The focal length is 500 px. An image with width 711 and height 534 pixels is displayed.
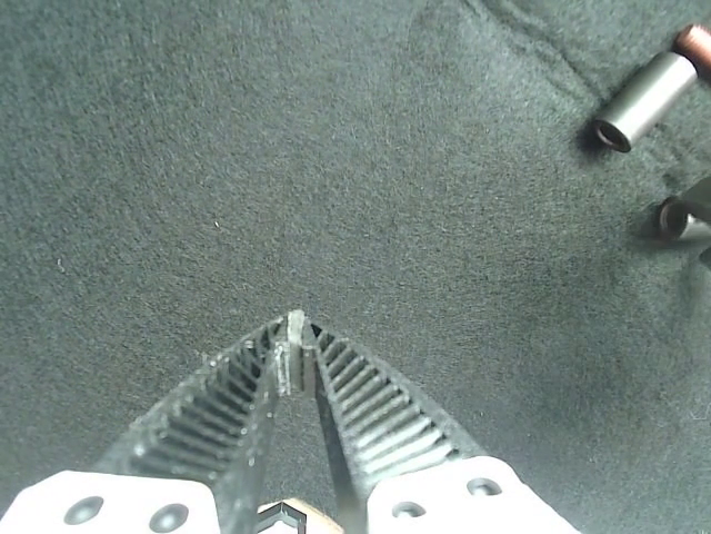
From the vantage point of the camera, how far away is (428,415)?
0.094 m

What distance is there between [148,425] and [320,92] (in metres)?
0.137

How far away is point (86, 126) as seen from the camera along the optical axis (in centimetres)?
18.5

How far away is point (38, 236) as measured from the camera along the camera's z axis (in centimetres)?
19.0

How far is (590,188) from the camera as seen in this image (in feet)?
0.647

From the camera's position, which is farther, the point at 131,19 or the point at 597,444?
the point at 597,444

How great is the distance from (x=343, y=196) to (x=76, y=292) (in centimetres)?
11.0

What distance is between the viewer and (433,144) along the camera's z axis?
19.2 centimetres

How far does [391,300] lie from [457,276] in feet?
0.092

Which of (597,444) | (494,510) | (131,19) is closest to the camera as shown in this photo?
(494,510)

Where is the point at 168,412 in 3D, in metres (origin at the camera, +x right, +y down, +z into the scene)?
(-0.034, 0.026, 0.092)

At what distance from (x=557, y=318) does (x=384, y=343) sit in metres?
0.071

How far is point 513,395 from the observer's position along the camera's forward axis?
0.209 m

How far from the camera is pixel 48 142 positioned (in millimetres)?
185

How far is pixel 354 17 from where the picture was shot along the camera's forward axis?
7.24 inches

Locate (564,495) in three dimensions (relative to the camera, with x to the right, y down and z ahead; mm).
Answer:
(90, 98, 217)

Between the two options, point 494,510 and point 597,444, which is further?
point 597,444
